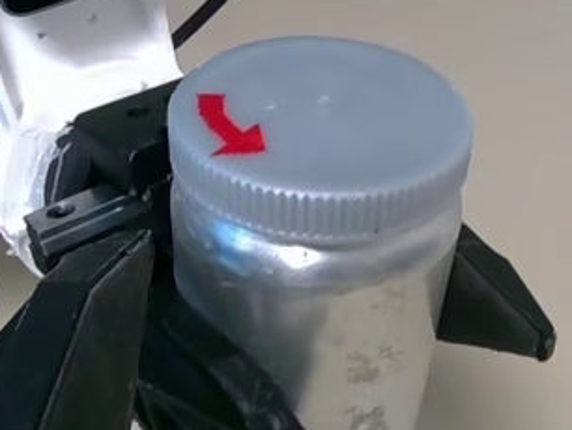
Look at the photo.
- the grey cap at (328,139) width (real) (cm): 5.4
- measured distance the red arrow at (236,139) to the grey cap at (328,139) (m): 0.016
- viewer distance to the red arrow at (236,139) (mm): 129
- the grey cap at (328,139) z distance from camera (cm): 13.1
